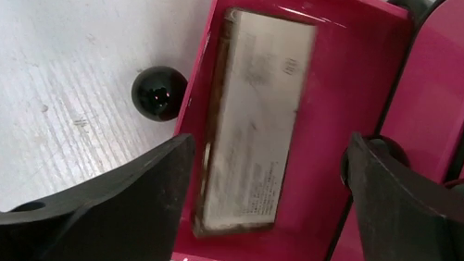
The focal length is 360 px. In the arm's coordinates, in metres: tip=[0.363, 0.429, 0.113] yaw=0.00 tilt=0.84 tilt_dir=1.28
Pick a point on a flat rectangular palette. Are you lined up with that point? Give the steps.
Flat rectangular palette: at (253, 118)
Going straight down, the gripper lands at: (244, 122)
Offset right in the picture ≈ 0.006 m
Offset up in the picture ≈ 0.002 m
Picture right, in the arm's axes = (cos(yaw), sin(yaw)) = (cos(0.00), sin(0.00)) = (1.000, 0.000)
Picture up, in the arm's axes = (-sin(yaw), cos(yaw)) = (0.000, 1.000)
Move = offset right · picture right + offset up · picture up = 0.006 · (1.000, 0.000) + 0.002 · (0.000, 1.000) = (0.006, 0.002) m
New position = tip + move = (0.363, 0.429) + (0.006, 0.002) = (0.369, 0.431) m
Length of the move = √(0.006² + 0.002²) = 0.006 m
Lined up (within 0.02 m)? 0.006 < 0.02, so yes
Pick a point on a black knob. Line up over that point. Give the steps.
Black knob: at (157, 93)
Going straight down, the gripper lands at: (244, 122)
Offset right in the picture ≈ -0.045 m
Offset up in the picture ≈ 0.017 m
Picture right, in the arm's axes = (cos(yaw), sin(yaw)) = (cos(0.00), sin(0.00)) = (1.000, 0.000)
Picture up, in the arm's axes = (-sin(yaw), cos(yaw)) = (0.000, 1.000)
Move = offset right · picture right + offset up · picture up = -0.045 · (1.000, 0.000) + 0.017 · (0.000, 1.000) = (-0.045, 0.017) m
New position = tip + move = (0.363, 0.429) + (-0.045, 0.017) = (0.318, 0.446) m
Length of the move = √((-0.045)² + 0.017²) = 0.048 m
Lined up to begin with (within 0.02 m)? 0.048 ≥ 0.02, so no
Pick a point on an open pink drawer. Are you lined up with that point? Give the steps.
Open pink drawer: at (359, 51)
Going straight down, the gripper lands at: (244, 122)
Offset right in the picture ≈ 0.081 m
Offset up in the picture ≈ 0.042 m
Picture right, in the arm's axes = (cos(yaw), sin(yaw)) = (cos(0.00), sin(0.00)) = (1.000, 0.000)
Picture up, in the arm's axes = (-sin(yaw), cos(yaw)) = (0.000, 1.000)
Move = offset right · picture right + offset up · picture up = 0.081 · (1.000, 0.000) + 0.042 · (0.000, 1.000) = (0.081, 0.042) m
New position = tip + move = (0.363, 0.429) + (0.081, 0.042) = (0.444, 0.471) m
Length of the move = √(0.081² + 0.042²) = 0.091 m
Lined up (within 0.02 m)? 0.091 ≥ 0.02, so no
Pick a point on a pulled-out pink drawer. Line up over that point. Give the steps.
Pulled-out pink drawer: at (355, 87)
Going straight down, the gripper lands at: (244, 122)
Offset right in the picture ≈ 0.079 m
Offset up in the picture ≈ 0.018 m
Picture right, in the arm's axes = (cos(yaw), sin(yaw)) = (cos(0.00), sin(0.00)) = (1.000, 0.000)
Picture up, in the arm's axes = (-sin(yaw), cos(yaw)) = (0.000, 1.000)
Move = offset right · picture right + offset up · picture up = 0.079 · (1.000, 0.000) + 0.018 · (0.000, 1.000) = (0.079, 0.018) m
New position = tip + move = (0.363, 0.429) + (0.079, 0.018) = (0.442, 0.447) m
Length of the move = √(0.079² + 0.018²) = 0.081 m
Lined up to begin with (within 0.02 m)? 0.081 ≥ 0.02, so no
